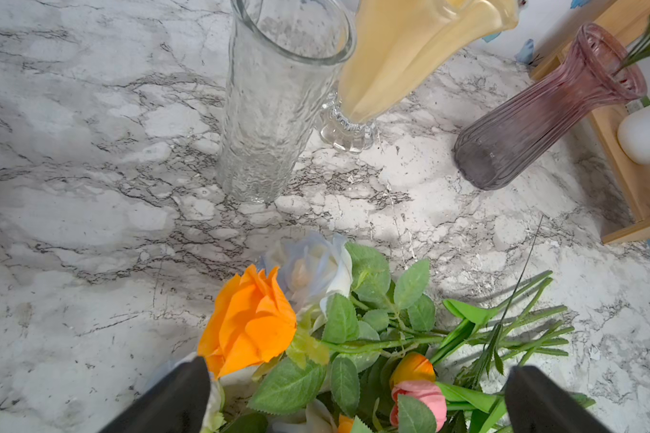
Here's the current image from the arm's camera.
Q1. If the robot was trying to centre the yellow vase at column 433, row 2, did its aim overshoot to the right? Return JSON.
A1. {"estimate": "no"}

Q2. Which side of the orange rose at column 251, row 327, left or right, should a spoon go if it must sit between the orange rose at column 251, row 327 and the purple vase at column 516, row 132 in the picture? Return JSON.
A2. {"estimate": "right"}

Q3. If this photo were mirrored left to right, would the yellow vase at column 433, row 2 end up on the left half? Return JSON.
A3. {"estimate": "yes"}

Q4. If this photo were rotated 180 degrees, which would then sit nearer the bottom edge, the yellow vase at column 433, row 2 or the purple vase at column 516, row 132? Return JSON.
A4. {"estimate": "the yellow vase"}

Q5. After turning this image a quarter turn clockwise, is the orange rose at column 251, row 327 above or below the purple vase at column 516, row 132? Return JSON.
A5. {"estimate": "above"}

